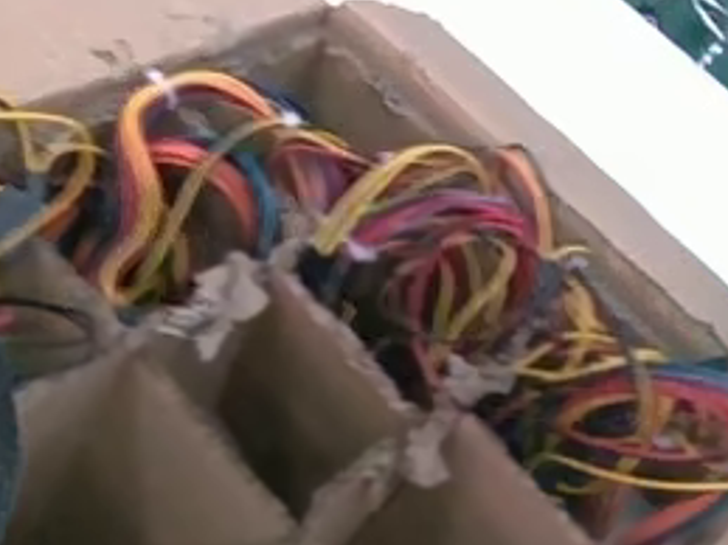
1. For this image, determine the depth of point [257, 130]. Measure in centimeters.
43.8 cm
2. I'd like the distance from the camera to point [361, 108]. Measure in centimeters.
51.3 cm
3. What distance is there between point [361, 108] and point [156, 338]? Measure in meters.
0.169 m
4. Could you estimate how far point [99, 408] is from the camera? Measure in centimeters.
38.9 cm
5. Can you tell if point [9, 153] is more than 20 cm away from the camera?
yes
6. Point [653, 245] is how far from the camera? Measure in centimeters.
52.4 cm
